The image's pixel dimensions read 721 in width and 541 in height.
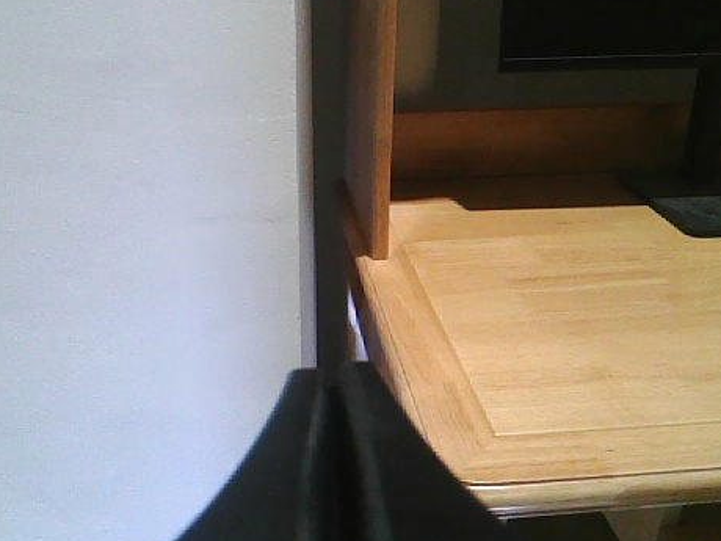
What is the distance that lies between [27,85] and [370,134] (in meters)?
0.290

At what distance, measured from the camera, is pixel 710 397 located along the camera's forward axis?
0.456 metres

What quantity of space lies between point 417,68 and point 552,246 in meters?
0.284

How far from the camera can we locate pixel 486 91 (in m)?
0.918

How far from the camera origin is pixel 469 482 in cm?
43.7

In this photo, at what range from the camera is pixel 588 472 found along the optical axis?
448 millimetres

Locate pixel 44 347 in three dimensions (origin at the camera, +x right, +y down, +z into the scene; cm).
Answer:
(-29.6, 7.2, 72.3)

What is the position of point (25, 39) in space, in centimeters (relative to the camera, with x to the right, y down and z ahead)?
(-26.7, -18.4, 60.3)

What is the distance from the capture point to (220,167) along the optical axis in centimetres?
66.8

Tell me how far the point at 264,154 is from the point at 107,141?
13.3cm

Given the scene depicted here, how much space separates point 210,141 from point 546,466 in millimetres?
382

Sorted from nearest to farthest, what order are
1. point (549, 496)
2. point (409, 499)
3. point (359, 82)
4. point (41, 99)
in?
point (409, 499) → point (549, 496) → point (41, 99) → point (359, 82)

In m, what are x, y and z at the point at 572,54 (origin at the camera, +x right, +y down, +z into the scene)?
(0.197, -0.201, 0.722)

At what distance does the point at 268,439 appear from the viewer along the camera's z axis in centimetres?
9.5

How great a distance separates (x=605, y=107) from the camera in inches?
36.03

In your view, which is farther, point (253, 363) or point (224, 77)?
point (253, 363)

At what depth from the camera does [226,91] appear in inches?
25.20

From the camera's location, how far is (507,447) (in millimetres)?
477

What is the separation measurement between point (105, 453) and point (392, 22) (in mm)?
499

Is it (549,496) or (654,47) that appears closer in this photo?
(549,496)

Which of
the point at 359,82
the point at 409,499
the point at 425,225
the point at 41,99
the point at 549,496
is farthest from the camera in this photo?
the point at 425,225

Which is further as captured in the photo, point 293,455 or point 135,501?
point 135,501

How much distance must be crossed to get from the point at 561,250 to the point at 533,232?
1.78 inches
